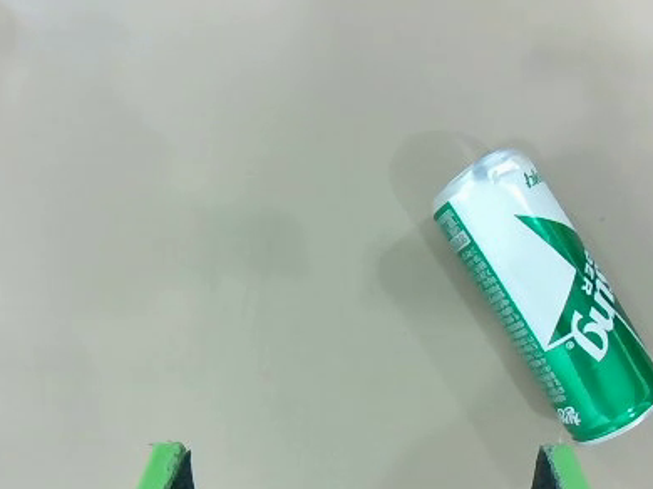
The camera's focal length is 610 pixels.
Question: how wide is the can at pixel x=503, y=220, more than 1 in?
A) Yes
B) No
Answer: A

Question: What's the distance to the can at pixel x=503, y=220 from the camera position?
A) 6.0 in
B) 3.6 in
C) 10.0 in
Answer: C

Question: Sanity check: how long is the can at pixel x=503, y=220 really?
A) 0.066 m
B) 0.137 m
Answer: B

